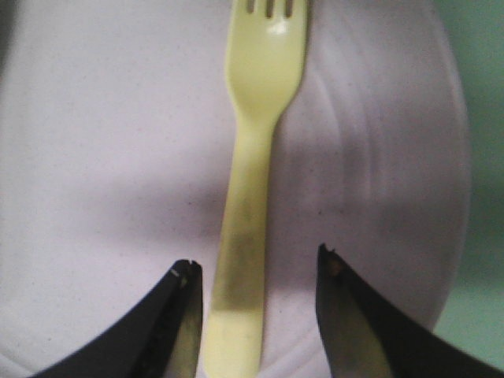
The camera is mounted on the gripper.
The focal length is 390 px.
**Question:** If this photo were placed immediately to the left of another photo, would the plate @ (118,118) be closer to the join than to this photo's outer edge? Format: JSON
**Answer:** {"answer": "no"}

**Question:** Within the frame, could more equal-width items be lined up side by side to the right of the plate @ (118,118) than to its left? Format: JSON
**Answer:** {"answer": "yes"}

